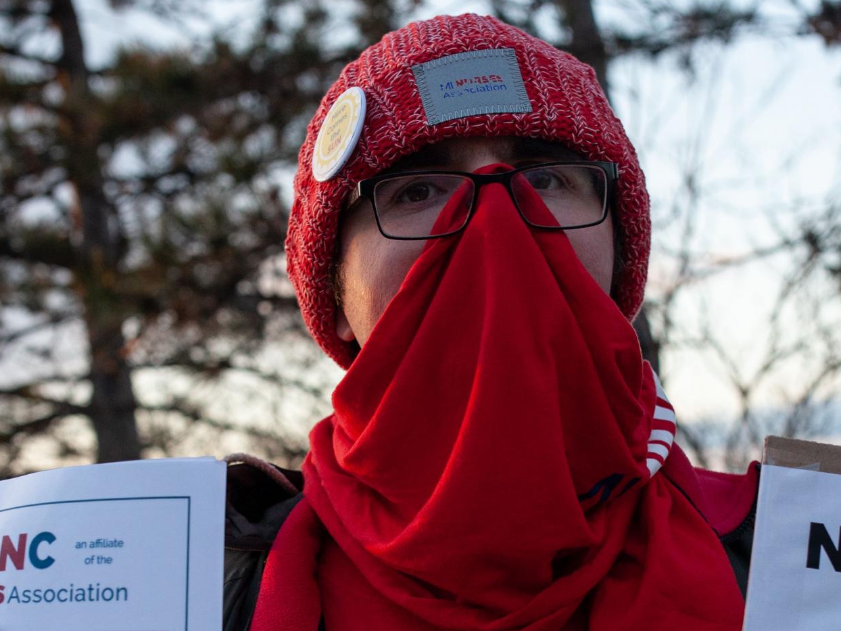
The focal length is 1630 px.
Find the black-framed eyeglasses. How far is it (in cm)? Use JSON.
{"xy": [527, 193], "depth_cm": 86.1}
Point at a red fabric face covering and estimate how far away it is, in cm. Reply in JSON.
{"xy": [524, 470], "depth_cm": 80.0}
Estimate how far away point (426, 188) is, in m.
0.88
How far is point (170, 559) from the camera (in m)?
0.79
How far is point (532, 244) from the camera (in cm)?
82.7
